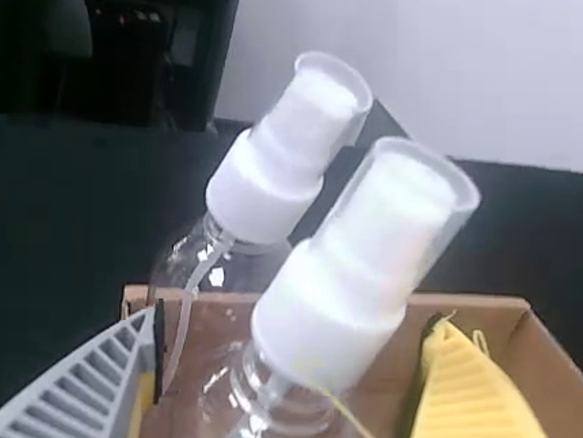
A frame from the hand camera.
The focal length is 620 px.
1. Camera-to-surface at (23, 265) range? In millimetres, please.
267
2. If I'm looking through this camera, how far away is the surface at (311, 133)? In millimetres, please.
110
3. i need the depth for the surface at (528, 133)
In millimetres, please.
1039
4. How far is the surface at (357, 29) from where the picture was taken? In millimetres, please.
1430
